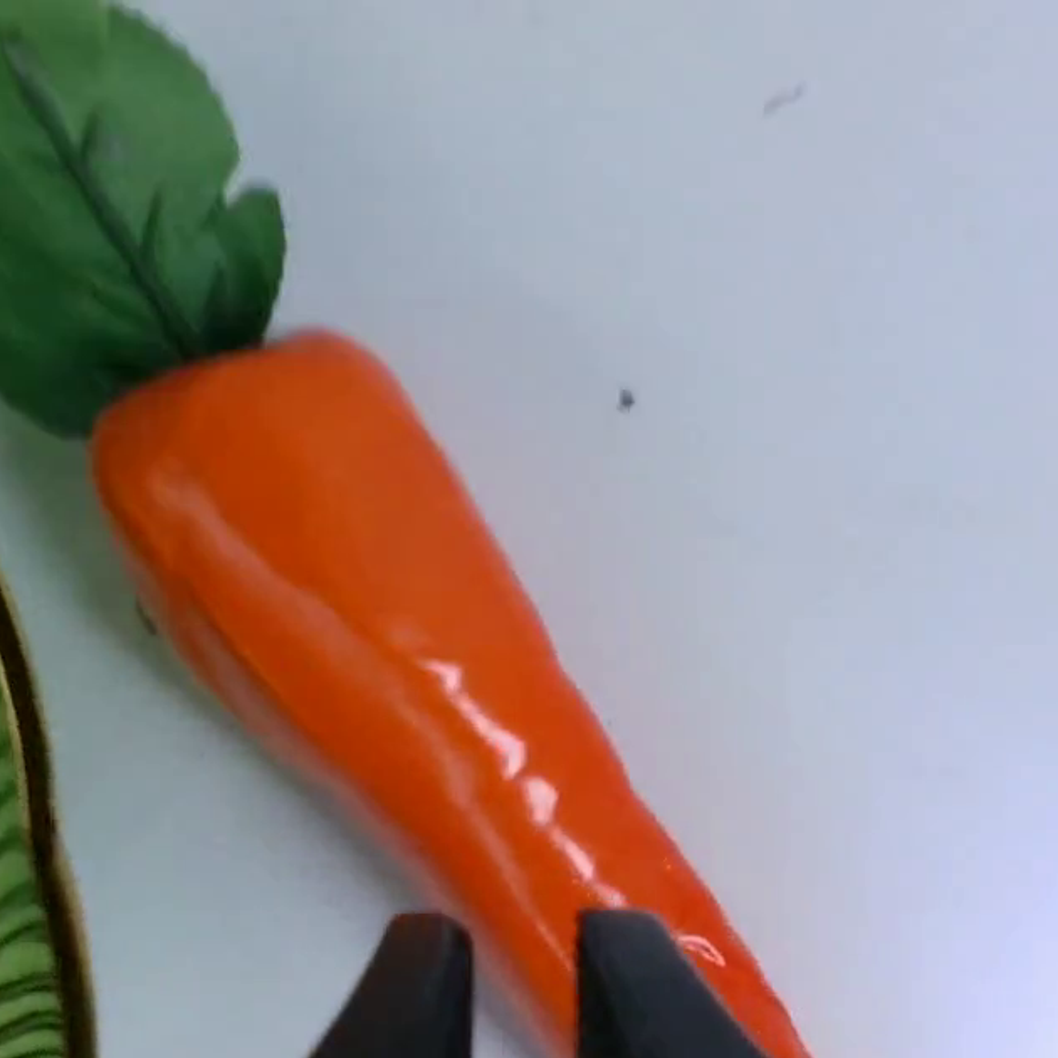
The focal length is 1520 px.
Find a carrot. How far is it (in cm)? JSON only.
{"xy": [333, 598], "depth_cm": 17.9}
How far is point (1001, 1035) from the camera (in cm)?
21.5
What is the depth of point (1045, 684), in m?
0.22
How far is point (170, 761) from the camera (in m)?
0.21
